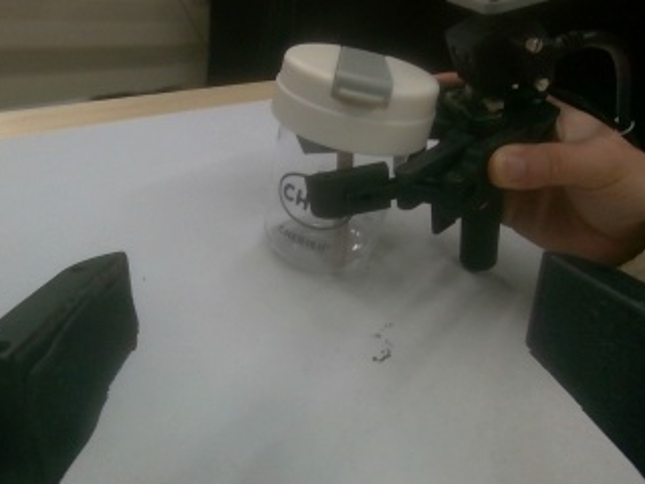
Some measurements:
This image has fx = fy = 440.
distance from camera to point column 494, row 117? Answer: 0.211 m
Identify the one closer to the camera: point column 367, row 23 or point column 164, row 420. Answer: Point column 164, row 420
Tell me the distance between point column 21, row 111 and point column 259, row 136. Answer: 0.232 m
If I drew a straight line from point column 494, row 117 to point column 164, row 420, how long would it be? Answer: 0.197 m
